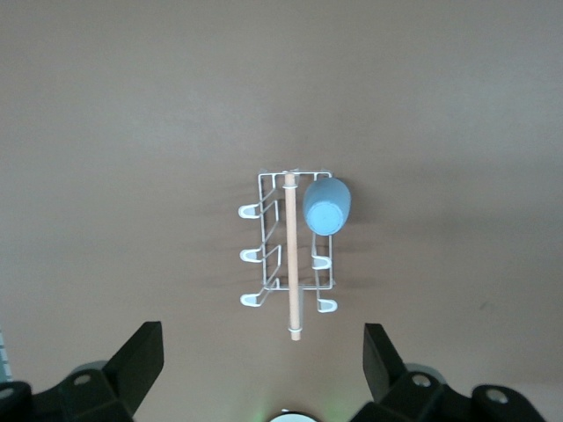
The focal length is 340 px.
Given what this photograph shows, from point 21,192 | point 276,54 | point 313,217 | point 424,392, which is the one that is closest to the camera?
point 424,392

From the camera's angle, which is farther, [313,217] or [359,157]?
[359,157]

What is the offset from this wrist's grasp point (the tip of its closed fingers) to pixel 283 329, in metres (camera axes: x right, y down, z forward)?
(0.009, 0.175, 0.540)

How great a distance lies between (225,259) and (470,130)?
0.512 metres

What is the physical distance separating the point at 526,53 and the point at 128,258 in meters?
0.818

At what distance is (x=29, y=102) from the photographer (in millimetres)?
645

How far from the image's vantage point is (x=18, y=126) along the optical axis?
0.656 metres

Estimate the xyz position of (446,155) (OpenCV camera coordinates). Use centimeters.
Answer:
(29.1, -10.7, 60.8)

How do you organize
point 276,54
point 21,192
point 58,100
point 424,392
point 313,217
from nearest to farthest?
point 424,392, point 313,217, point 276,54, point 58,100, point 21,192

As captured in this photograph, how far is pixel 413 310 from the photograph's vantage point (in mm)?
674

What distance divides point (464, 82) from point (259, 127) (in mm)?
362

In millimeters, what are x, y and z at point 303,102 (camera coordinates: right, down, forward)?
(33, -201, 608)

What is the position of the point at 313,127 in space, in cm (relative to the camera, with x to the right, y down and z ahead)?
(5.3, -15.9, 61.6)

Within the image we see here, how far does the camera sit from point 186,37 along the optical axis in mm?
601

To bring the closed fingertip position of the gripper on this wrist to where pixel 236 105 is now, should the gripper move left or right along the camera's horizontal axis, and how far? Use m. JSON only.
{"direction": "left", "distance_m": 0.077}

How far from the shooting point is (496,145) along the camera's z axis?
1.962 ft

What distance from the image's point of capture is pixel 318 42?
58.6 centimetres

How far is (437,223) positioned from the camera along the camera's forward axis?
2.082ft

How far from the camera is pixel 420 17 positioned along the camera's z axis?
56.5 cm

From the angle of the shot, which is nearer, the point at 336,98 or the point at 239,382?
the point at 336,98

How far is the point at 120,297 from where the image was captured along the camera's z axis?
71.7cm

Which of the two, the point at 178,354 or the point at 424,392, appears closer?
the point at 424,392

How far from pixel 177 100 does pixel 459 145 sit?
1.694 ft

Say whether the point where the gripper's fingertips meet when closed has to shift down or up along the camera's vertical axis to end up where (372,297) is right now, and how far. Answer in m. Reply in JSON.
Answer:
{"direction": "down", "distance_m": 0.102}

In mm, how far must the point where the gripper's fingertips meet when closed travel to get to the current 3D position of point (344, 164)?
501

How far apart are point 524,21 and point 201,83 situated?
55.2 centimetres

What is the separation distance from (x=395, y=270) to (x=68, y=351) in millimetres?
732
